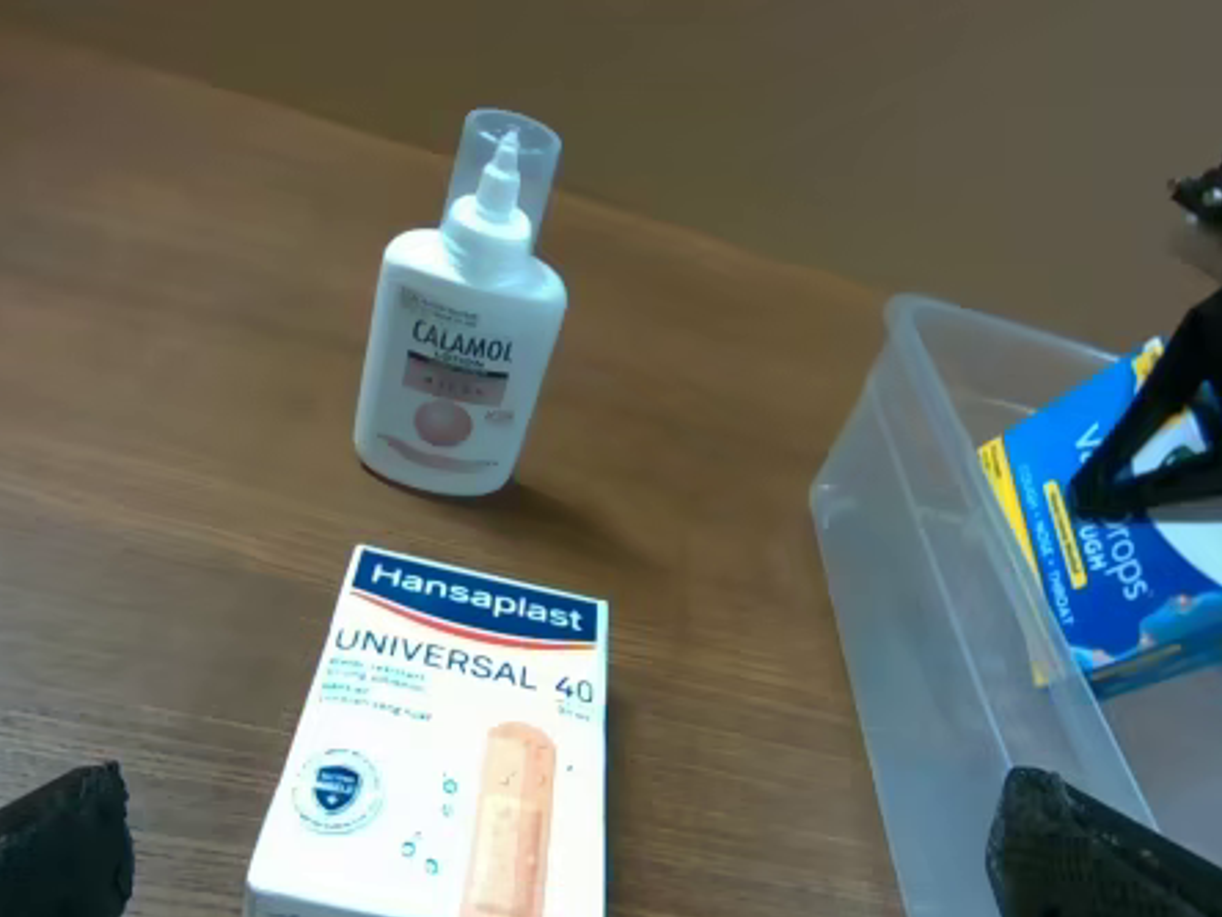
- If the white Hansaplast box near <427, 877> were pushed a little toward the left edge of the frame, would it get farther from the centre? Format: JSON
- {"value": "yes"}
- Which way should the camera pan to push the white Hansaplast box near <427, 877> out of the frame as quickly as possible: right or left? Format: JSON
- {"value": "right"}
